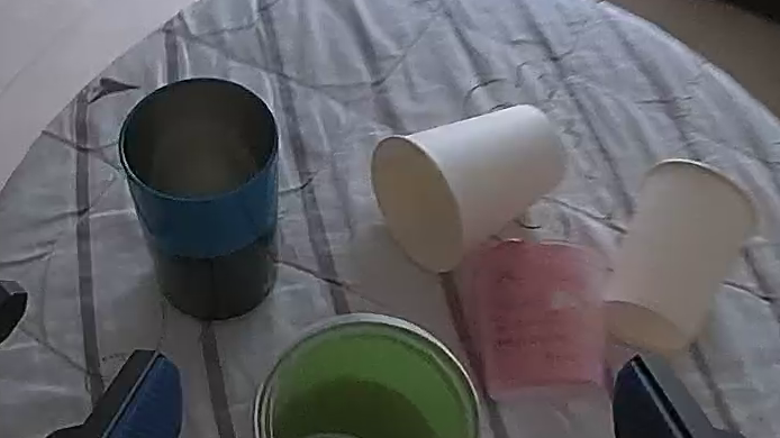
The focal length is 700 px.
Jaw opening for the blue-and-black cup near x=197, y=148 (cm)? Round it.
About 6 centimetres.
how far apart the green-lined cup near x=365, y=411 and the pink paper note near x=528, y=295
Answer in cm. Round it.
About 11 centimetres.
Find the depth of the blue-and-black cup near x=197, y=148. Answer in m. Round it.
About 0.30 metres.
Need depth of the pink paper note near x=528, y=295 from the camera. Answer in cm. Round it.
About 30 centimetres.
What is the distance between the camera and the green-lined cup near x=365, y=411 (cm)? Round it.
About 23 centimetres.
